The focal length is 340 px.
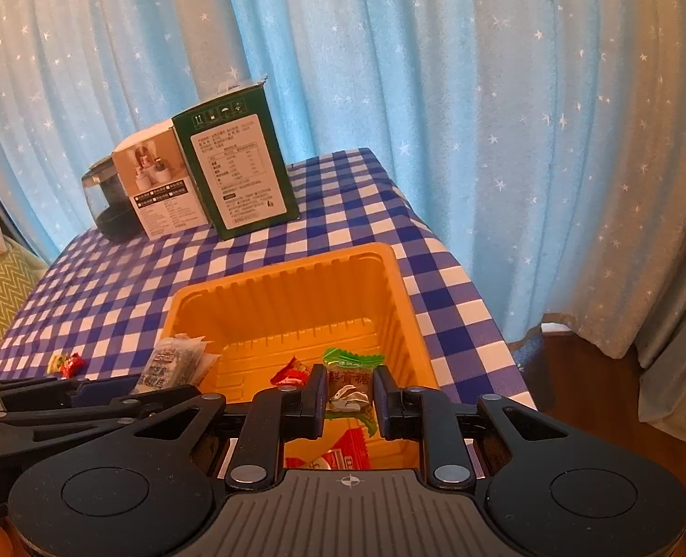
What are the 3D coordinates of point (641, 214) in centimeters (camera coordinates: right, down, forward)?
(82.5, -18.9, 69.1)

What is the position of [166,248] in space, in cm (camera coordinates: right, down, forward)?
(-29.8, -5.3, 53.6)

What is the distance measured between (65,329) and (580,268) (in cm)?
129.7

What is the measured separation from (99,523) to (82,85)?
1.114 m

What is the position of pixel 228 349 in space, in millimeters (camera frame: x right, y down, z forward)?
(-118, 72, 340)

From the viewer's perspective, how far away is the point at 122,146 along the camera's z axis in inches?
18.87

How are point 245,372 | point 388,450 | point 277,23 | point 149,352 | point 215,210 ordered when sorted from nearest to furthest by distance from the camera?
point 388,450, point 245,372, point 149,352, point 215,210, point 277,23

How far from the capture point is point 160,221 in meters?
0.563

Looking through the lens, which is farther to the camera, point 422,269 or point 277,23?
point 277,23

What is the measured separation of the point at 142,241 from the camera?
58.7cm

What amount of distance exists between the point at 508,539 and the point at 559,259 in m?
1.032

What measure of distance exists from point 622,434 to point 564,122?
0.964 meters

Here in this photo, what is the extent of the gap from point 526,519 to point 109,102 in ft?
3.499

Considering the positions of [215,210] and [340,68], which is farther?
[340,68]

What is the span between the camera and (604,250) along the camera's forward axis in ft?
2.764

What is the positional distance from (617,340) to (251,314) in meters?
1.207

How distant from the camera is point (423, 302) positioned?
34.1 cm

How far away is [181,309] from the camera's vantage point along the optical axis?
311 mm

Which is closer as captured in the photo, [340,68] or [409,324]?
[409,324]

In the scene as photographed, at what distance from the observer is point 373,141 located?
0.724 metres

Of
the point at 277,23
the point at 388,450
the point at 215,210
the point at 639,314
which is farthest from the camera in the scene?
the point at 639,314

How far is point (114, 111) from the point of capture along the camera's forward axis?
712 millimetres

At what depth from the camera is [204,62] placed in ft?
1.860
